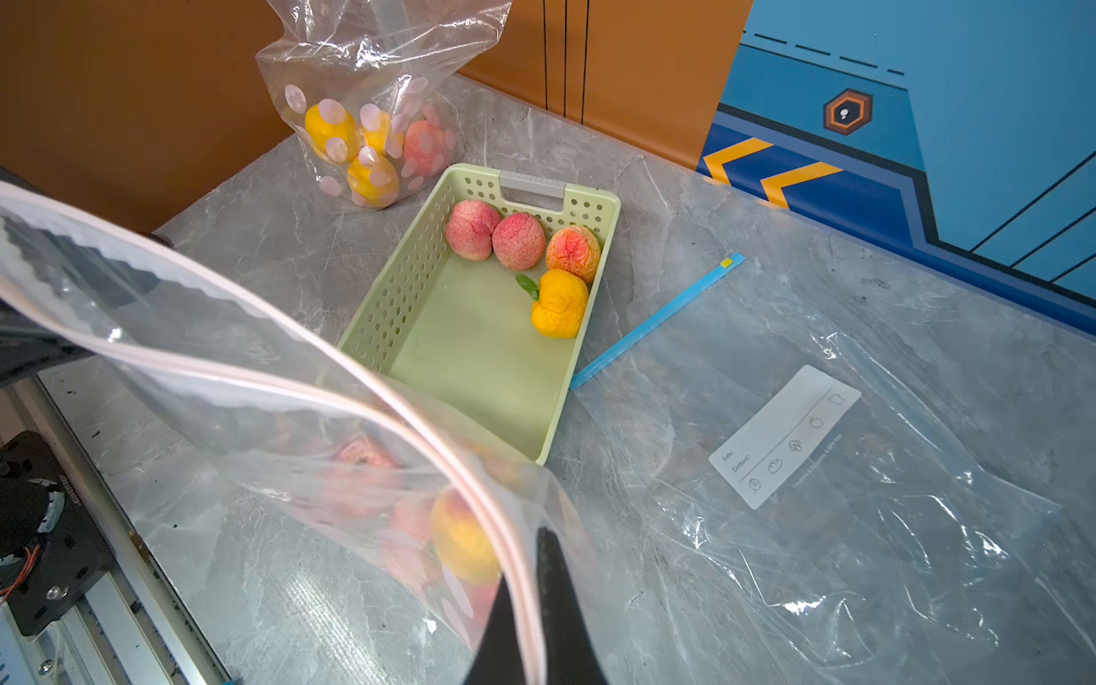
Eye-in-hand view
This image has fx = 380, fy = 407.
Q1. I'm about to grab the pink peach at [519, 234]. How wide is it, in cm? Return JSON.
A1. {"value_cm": 6.0}

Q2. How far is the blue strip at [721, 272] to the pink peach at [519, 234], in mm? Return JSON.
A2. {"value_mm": 245}

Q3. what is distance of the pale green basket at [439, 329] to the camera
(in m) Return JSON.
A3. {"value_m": 0.447}

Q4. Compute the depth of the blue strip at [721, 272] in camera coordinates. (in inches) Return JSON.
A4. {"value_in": 18.2}

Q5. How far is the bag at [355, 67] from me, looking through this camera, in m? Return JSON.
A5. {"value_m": 0.403}

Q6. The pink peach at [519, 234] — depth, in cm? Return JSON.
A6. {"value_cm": 43.4}

